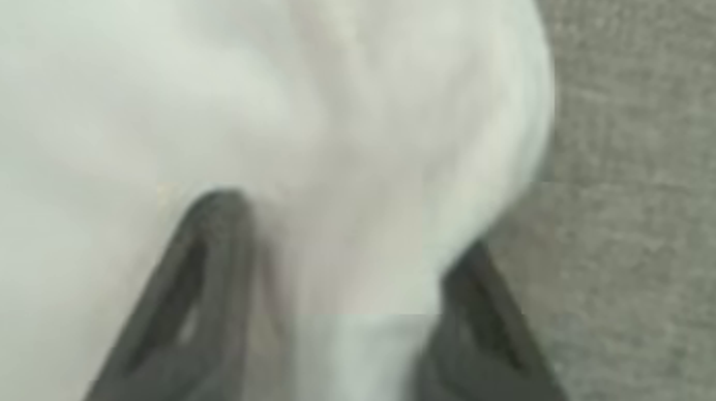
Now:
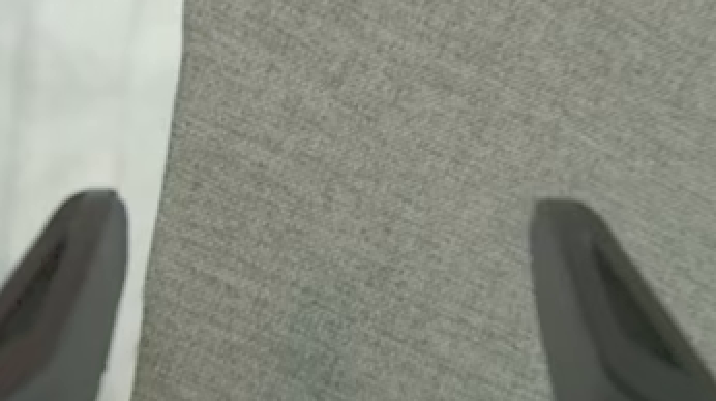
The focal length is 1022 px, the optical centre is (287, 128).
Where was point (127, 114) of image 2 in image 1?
out of view
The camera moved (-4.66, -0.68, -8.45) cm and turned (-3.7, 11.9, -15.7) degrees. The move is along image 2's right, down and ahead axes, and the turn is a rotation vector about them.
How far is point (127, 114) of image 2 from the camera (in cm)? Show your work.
Same point in image 1: out of view, so can't triangulate
Depth by eye ≈ 17.1 cm
